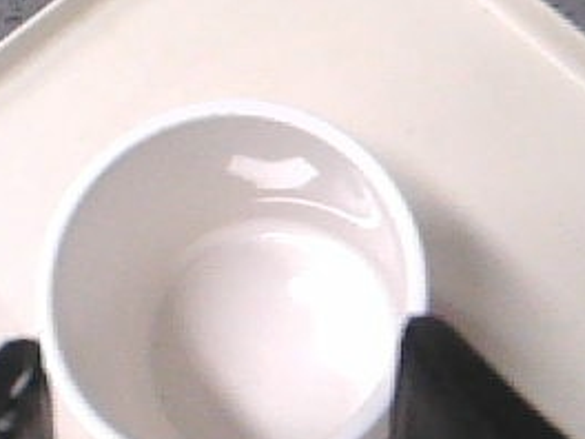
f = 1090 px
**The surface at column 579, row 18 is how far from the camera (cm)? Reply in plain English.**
Somewhere near 37.7 cm.

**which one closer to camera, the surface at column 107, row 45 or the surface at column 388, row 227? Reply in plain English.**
The surface at column 388, row 227 is nearer.

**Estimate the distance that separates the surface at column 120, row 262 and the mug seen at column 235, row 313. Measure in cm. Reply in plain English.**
That's roughly 5.5 cm.

